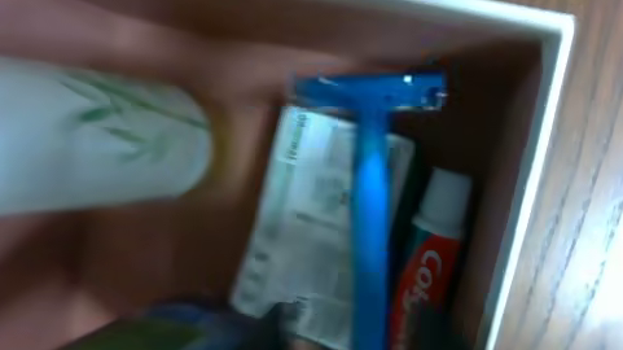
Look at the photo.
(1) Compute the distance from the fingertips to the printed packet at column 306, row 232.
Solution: approx. 6.6cm
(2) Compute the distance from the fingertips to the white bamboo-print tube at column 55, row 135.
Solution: approx. 9.3cm
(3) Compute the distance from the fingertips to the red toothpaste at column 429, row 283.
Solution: approx. 5.6cm
